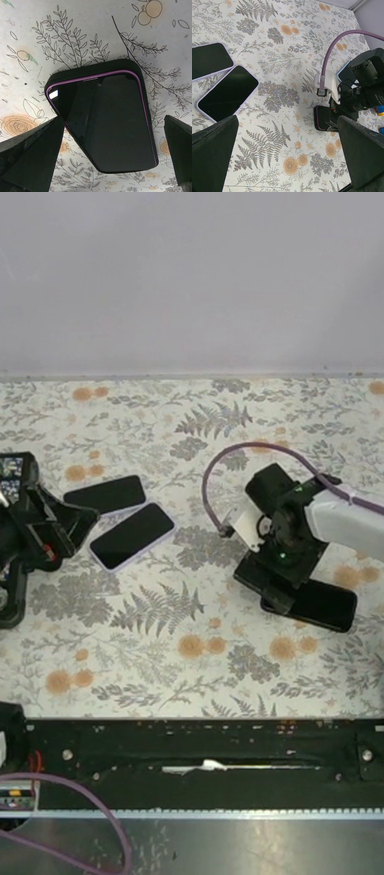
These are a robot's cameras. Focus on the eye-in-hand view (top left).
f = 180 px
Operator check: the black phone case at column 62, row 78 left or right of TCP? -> left
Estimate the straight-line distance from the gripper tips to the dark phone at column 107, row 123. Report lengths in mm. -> 10 mm
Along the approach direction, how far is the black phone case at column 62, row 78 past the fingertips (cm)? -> 1.0 cm
